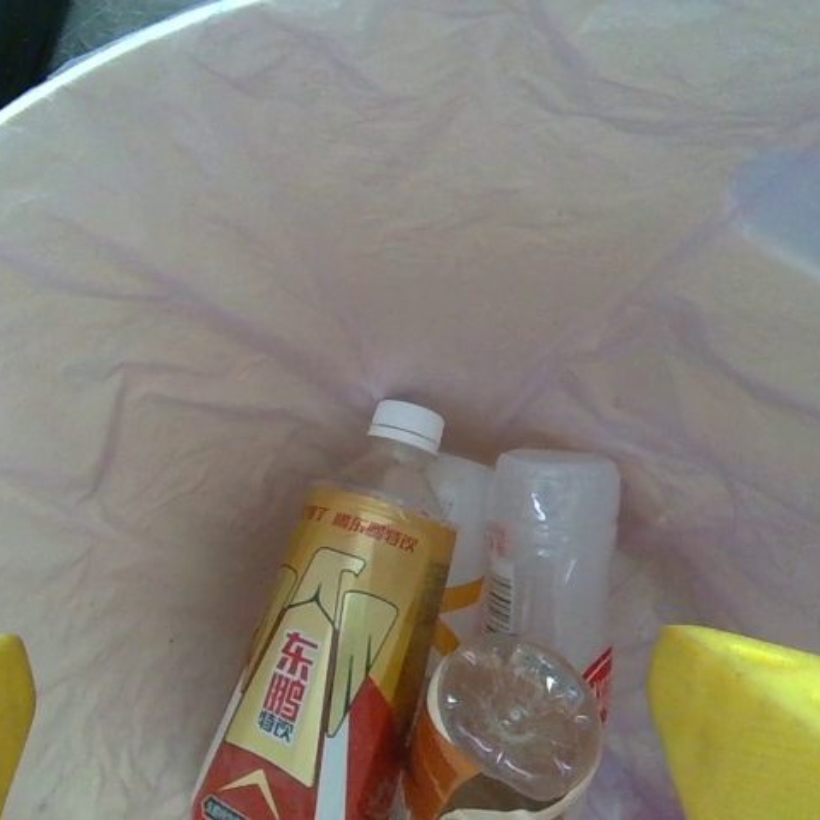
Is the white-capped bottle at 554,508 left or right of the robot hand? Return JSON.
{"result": "right"}
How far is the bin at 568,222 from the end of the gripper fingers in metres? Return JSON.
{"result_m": 0.105}
